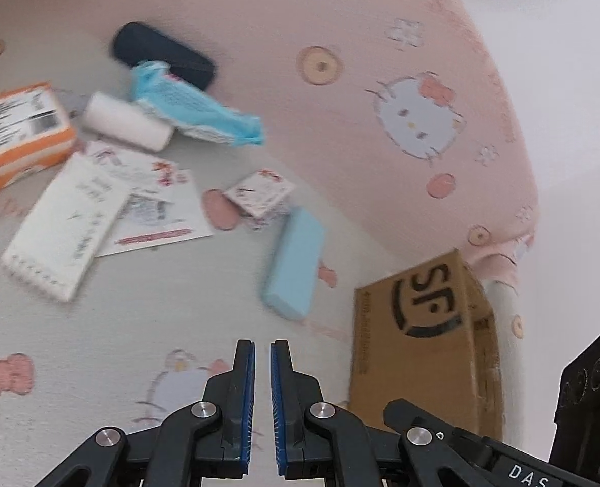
Looking through the camera, the point at (5,316) is about 15.6 centimeters away.
Of the point at (219,435) and the point at (324,376), the camera is farther from the point at (324,376).
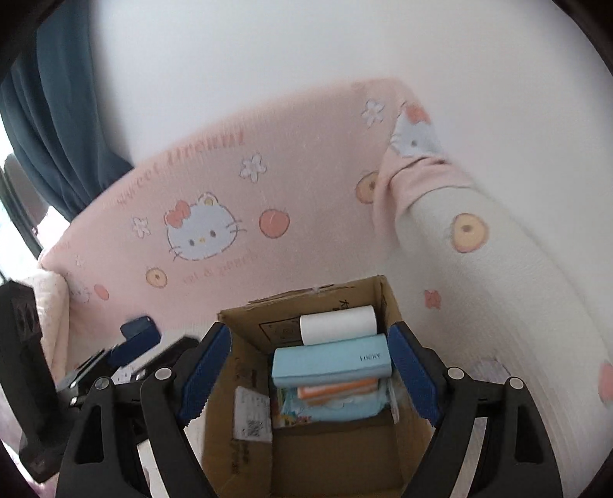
Looking through the camera, the point at (178,281) is about 54.9 centimeters away.
Of the point at (237,398) and the point at (304,128), the camera is farther from the point at (304,128).
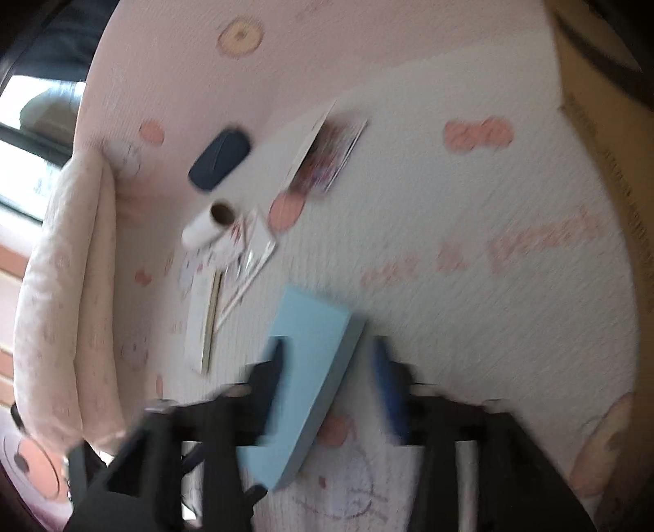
Looking through the camera, the point at (350,207) is about 19.5 centimeters away.
Of the point at (346,176) and the point at (394,211), the camera is farther from the point at (346,176).
